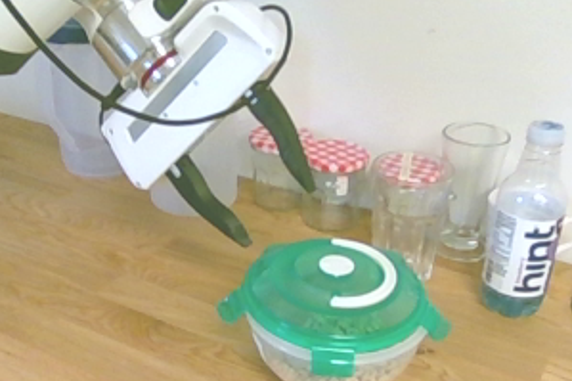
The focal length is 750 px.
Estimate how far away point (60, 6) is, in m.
0.593
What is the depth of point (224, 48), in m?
0.626
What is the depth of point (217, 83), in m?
0.639
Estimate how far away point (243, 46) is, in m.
0.616
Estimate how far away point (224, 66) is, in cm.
63.0
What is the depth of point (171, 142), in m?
0.680
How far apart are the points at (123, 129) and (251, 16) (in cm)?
16.9
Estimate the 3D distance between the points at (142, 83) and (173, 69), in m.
0.030
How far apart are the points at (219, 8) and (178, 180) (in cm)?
16.4
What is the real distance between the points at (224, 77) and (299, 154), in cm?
9.0
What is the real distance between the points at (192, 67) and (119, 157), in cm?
12.1
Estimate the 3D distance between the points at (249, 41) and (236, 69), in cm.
2.7
